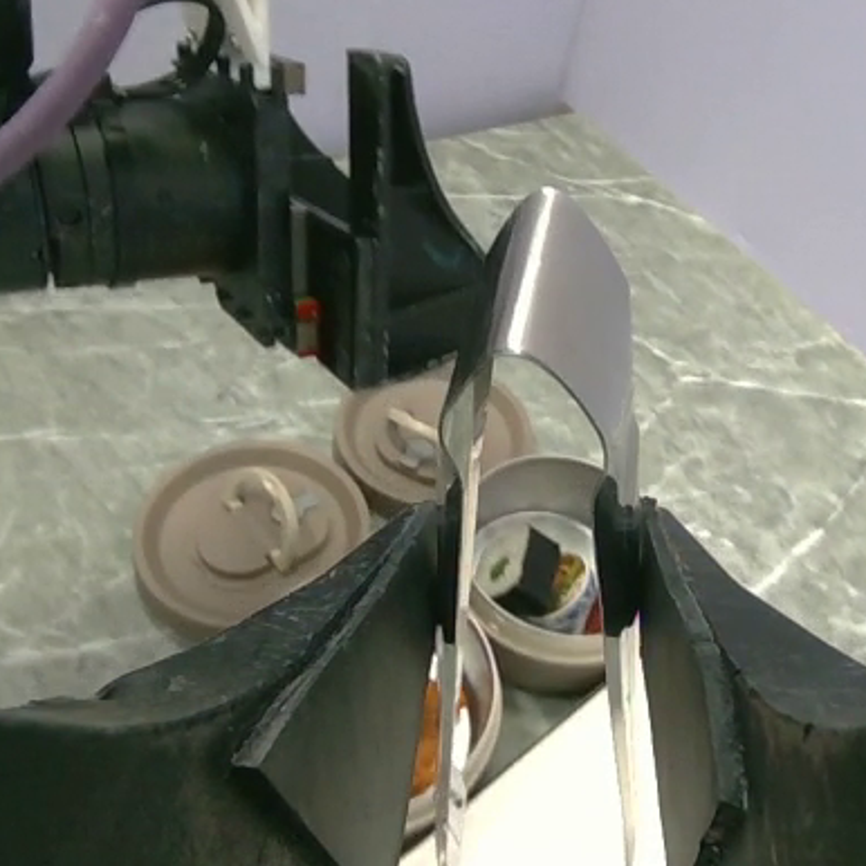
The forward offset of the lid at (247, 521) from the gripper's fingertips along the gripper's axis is 16.2 cm.
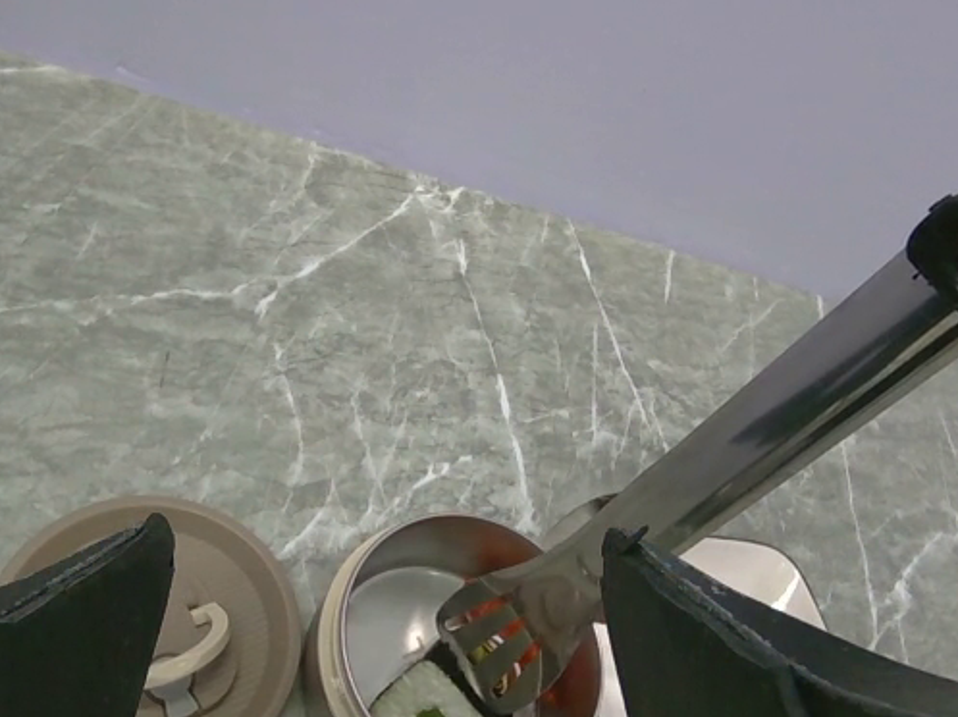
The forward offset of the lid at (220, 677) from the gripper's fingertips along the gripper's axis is 3.2 cm.
